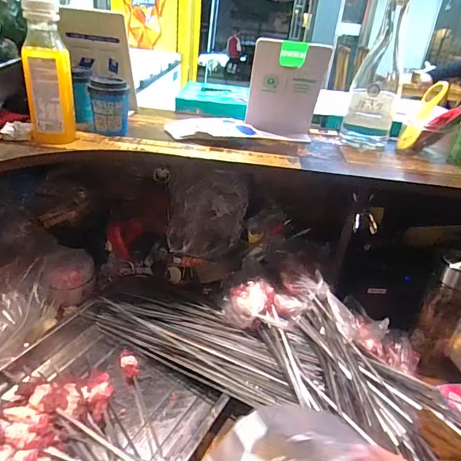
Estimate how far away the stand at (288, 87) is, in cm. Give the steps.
Opposite edges: (295, 41), (281, 136)
Real size ≈ 15.4 cm
Size in the image = √((295 - 281)² + (136 - 41)²) = 96 px
Focal length ≈ 390 px
Depth = focal length × real size / size in the image = 390 × 15.4 / 96 = 62.6 cm
